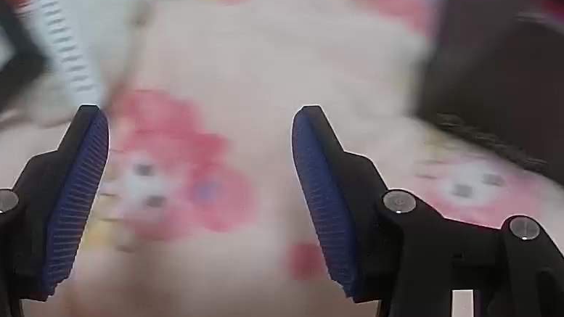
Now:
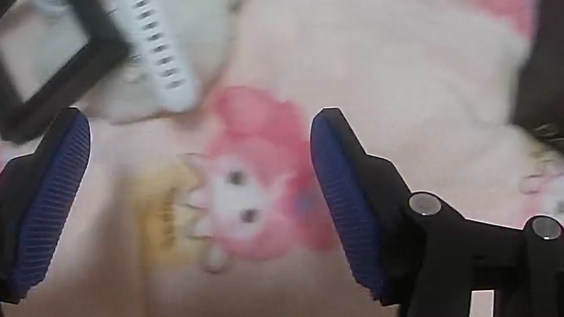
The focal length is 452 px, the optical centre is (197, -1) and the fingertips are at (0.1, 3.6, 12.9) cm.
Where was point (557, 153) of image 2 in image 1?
[462, 141]
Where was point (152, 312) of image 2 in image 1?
[74, 291]
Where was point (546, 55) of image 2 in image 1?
[442, 50]
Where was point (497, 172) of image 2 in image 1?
[389, 159]
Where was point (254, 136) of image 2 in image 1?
[159, 133]
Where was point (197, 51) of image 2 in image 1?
[105, 60]
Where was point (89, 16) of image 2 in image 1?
[15, 34]
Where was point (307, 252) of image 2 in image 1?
[208, 233]
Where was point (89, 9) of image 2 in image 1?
[15, 28]
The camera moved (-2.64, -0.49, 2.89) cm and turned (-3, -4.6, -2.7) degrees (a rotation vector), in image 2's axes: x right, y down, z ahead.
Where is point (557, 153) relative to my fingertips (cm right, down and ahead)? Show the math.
Match in image 1: (462, 141)
Lens distortion: too large to triangulate
Depth by eye: about 15.1 cm
Right of the camera: about 16.7 cm
Down from the camera: about 7.1 cm
Offset = (right, down, depth) - fingertips = (16.7, 7.1, 15.1) - (0.1, 3.6, 12.9) = (16.6, 3.5, 2.2) cm
Between the fingers? no
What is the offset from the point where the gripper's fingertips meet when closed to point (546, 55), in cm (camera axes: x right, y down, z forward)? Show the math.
Match in image 1: (442, 50)
Lens distortion: too large to triangulate
Depth by eye: about 16.5 cm
Right of the camera: about 16.5 cm
Down from the camera: about 2.6 cm
Offset = (right, down, depth) - fingertips = (16.5, 2.6, 16.5) - (0.1, 3.6, 12.9) = (16.4, -1.0, 3.6) cm
Between the fingers? no
